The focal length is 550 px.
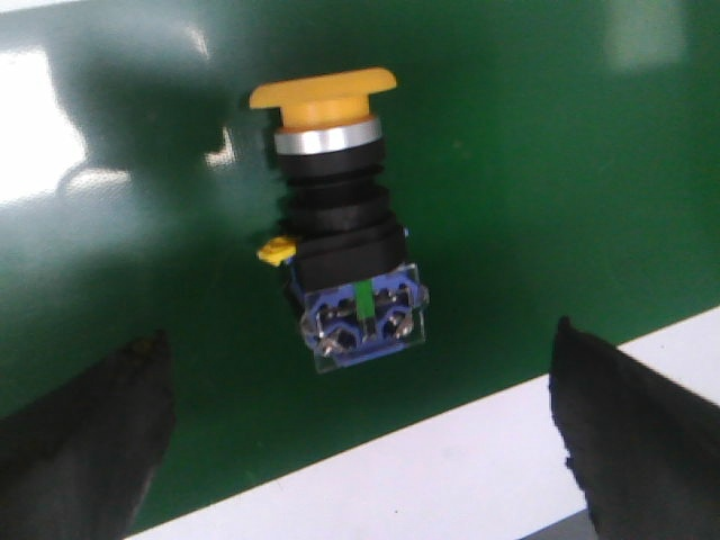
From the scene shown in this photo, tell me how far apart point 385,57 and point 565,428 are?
0.387 ft

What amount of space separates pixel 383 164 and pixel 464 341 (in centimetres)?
7.0

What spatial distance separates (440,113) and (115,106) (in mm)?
96

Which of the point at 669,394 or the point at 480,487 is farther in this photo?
the point at 480,487

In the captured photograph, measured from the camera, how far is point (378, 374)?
19.2 centimetres

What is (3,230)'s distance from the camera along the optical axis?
15.2cm

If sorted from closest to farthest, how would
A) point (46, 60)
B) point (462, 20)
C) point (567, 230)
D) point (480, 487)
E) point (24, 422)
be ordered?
point (24, 422)
point (46, 60)
point (462, 20)
point (567, 230)
point (480, 487)

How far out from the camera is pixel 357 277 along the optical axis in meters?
0.156

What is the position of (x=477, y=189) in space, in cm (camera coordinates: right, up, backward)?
(3.9, 1.8, -18.4)

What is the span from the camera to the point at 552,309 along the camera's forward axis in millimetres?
200

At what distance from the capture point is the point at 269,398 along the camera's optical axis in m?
0.185

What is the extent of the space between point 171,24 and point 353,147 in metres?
0.062

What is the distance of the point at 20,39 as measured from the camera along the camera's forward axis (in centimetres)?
14.4

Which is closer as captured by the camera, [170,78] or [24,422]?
[24,422]

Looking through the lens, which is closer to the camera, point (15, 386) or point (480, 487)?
point (15, 386)

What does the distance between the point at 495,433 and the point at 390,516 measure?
0.061 metres

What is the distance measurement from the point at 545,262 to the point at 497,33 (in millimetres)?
79

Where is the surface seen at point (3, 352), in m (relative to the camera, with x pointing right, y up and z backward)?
(-0.101, -0.030, -0.157)

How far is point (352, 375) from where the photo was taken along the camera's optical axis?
7.47 inches

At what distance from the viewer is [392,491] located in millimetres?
249

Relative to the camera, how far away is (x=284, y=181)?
171mm

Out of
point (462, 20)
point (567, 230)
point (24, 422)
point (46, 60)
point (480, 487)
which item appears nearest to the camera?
point (24, 422)

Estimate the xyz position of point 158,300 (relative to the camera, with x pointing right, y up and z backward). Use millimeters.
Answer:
(-62, -17, -168)
